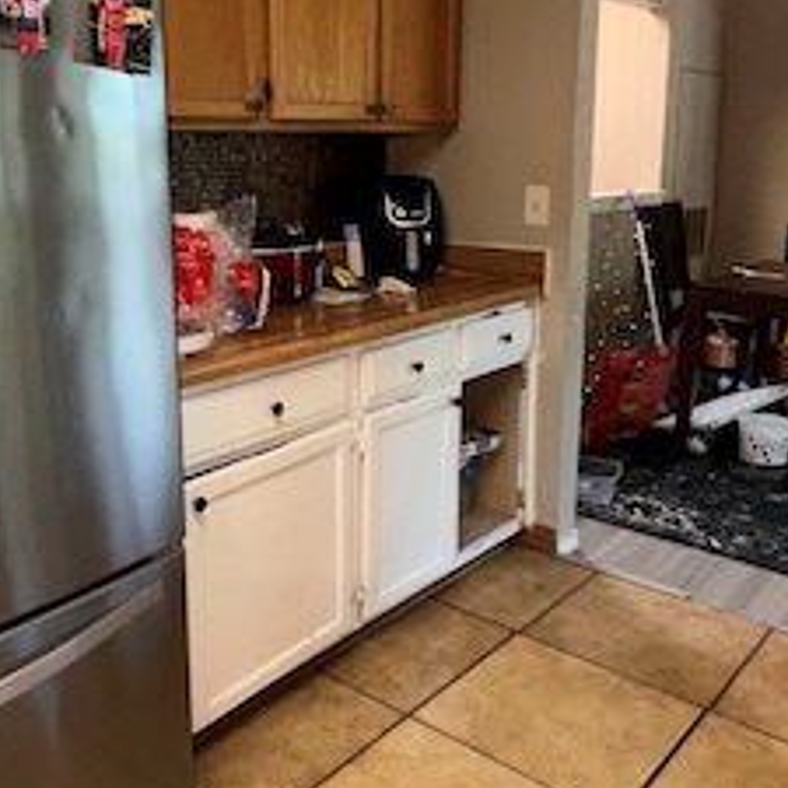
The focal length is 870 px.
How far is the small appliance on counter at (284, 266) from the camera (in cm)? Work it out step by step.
Edges: (288, 233), (288, 306)
Real size ≈ 20.0 cm
Size in the image = 306 − 233 = 73 px
Distance = focal length × real size / size in the image = 870 × 20.0 / 73 = 238.4 cm
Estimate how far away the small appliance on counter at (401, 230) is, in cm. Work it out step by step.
Edges: (408, 173), (408, 285)
Real size ≈ 35.3 cm
Size in the image = 285 − 173 = 112 px
Distance = focal length × real size / size in the image = 870 × 35.3 / 112 = 274.2 cm
